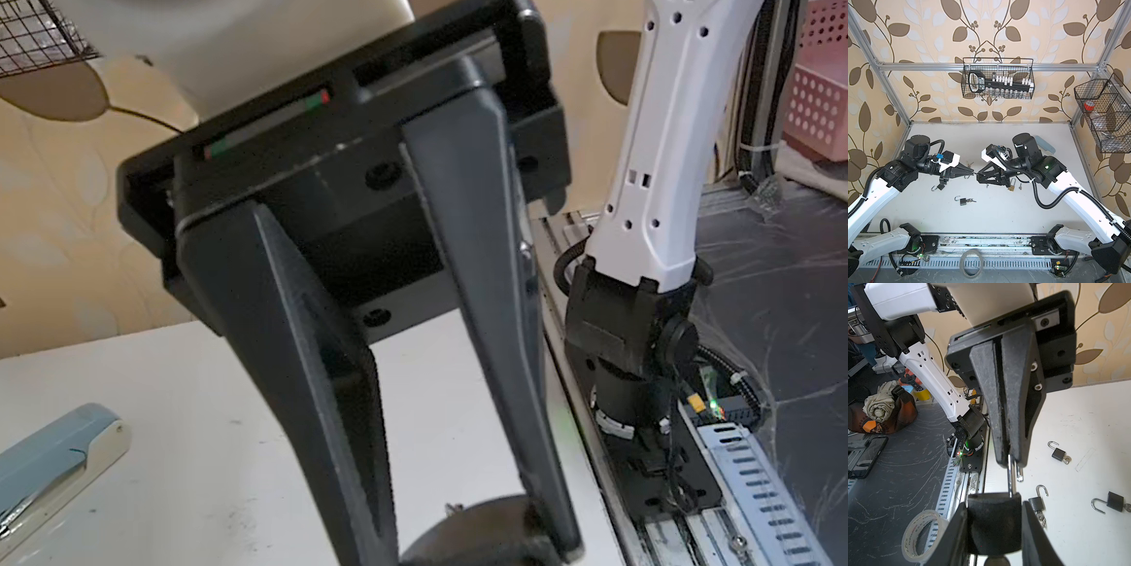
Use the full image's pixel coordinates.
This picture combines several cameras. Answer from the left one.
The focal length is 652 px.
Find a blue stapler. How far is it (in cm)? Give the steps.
Pixel: (36, 479)
Opposite edges: (17, 442), (63, 506)
Apparent size = sqrt((63 - 17)**2 + (506 - 442)**2) = 79 px
True size ~ 6.6 cm
Depth = focal length * true size / apparent size = 652 * 6.6 / 79 = 54.5 cm
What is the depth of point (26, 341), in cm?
85.4
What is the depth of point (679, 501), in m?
0.47
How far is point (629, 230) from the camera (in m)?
0.43
